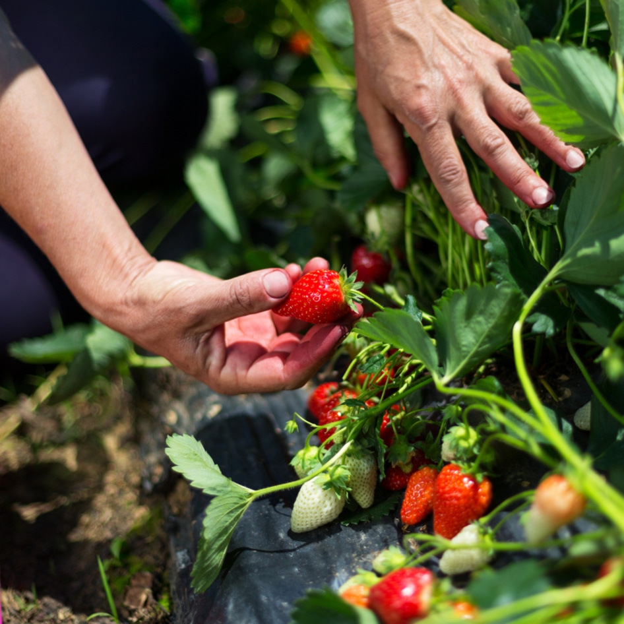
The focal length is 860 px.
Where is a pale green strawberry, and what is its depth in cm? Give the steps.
Position in the image: (315, 506)
Edge pixels: (291, 530), (332, 488)
Span in pixels = sqrt((332 - 291)^2 + (530 - 488)^2) = 59 px
Actual span: about 3.6 cm
Distance from the camera = focal length * actual span / span in pixels = 860 * 3.6 / 59 = 52.5 cm
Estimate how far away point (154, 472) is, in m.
0.691
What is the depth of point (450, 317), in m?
0.469
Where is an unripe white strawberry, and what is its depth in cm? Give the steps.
Position in the image: (552, 508)
Edge pixels: (526, 540), (570, 484)
Span in pixels = sqrt((570 - 526)^2 + (540 - 484)^2) = 71 px
Actual span: about 3.3 cm
Distance from the camera = focal length * actual span / span in pixels = 860 * 3.3 / 71 = 40.0 cm
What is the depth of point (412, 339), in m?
0.472
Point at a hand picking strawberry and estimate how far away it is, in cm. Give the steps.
Position in the image: (321, 297)
Edge pixels: (273, 311), (361, 285)
Span in pixels = sqrt((361 - 273)^2 + (311 - 285)^2) = 92 px
Actual span: about 5.6 cm
Distance from the camera = focal length * actual span / span in pixels = 860 * 5.6 / 92 = 52.3 cm
